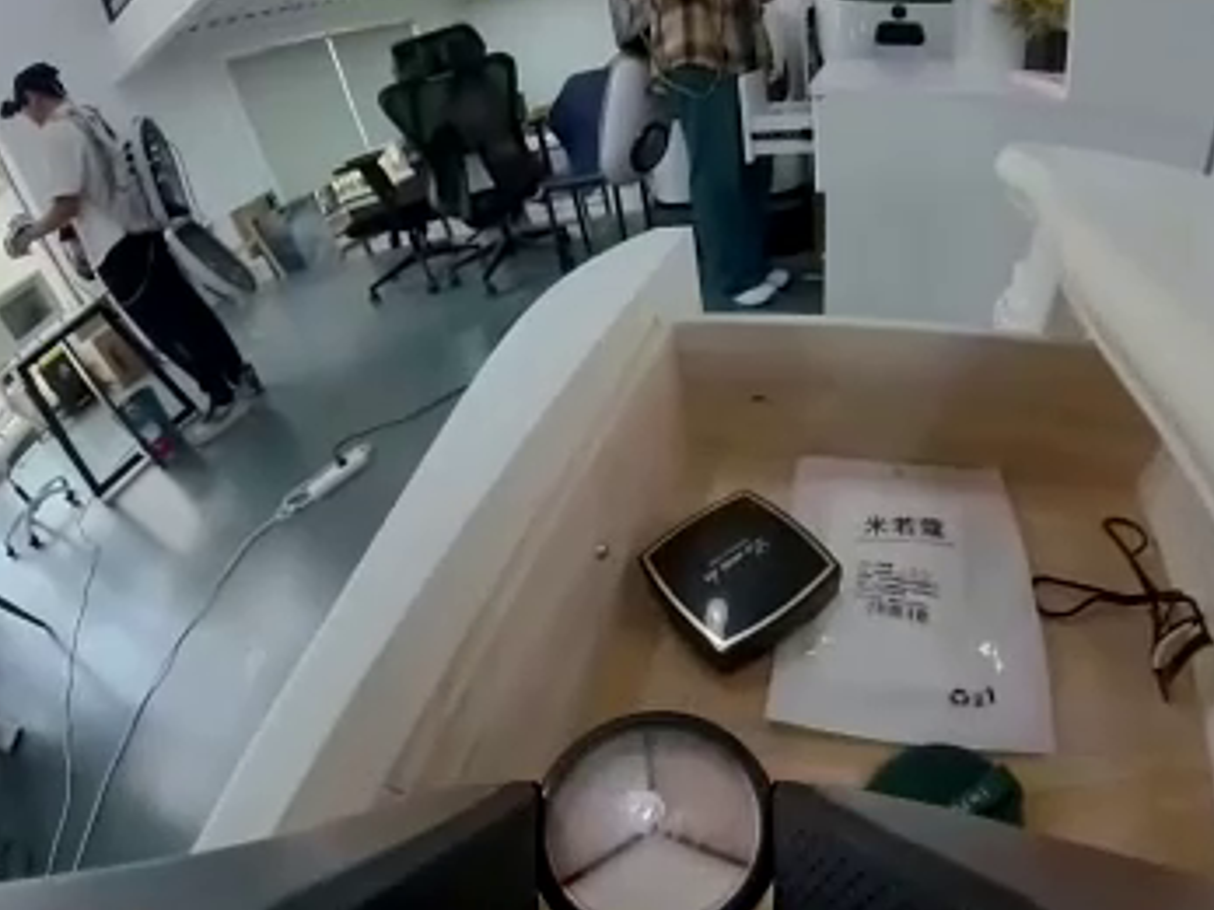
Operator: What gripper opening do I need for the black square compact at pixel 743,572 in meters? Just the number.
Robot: 0.073
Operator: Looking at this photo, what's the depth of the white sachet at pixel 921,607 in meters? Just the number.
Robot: 0.210
